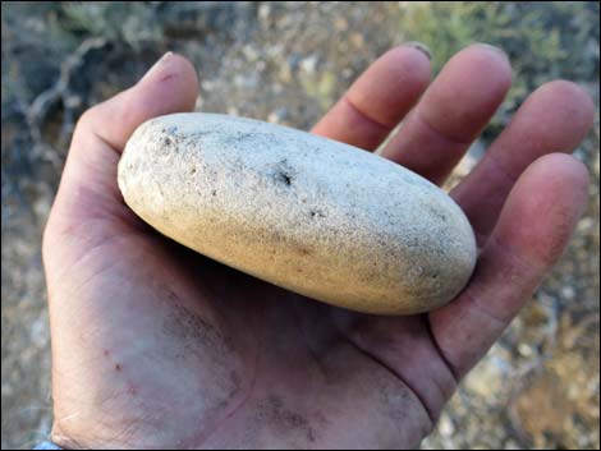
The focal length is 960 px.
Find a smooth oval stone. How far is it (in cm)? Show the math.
Location: (298, 212)
Opposite edges: (124, 153), (472, 268)
Size in pixels = √((472 − 124)² + (268 − 153)²) = 367 px
Physical size ≈ 8.4 cm
Depth = focal length × physical size ÷ size in pixels = 960 × 8.4 ÷ 367 = 22.0 cm
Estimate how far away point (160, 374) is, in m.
0.222
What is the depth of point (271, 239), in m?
0.216
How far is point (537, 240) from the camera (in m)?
0.239
